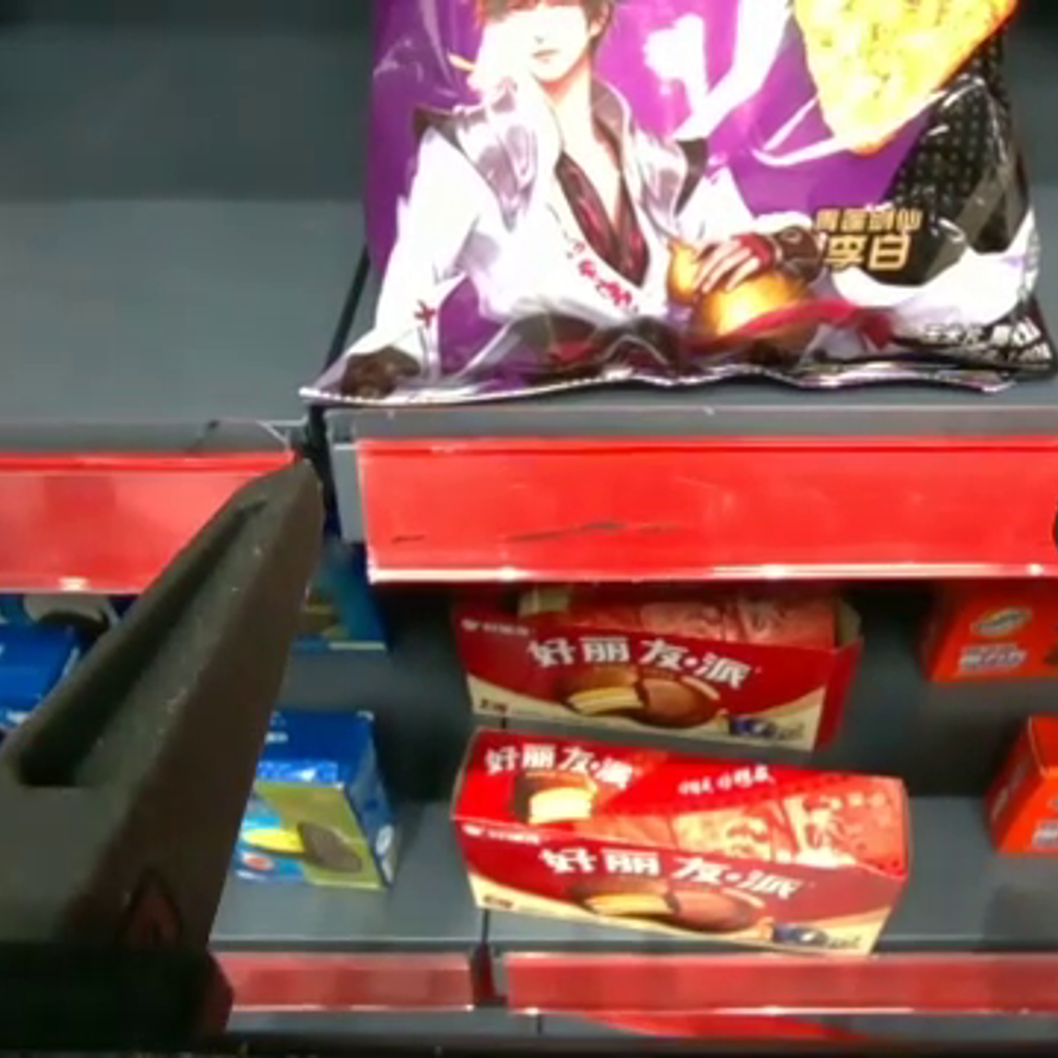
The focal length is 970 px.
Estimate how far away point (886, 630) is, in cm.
66.6
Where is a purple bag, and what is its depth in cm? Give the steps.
Position in the image: (700, 195)
Endpoints: (368, 202), (1027, 202)
Size in the image = 1027 - 368 = 659 px
Physical size ~ 15.5 cm
Distance from the camera = focal length * physical size / size in the image = 970 * 15.5 / 659 = 22.8 cm
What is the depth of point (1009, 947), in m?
0.538
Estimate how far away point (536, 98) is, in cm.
20.5
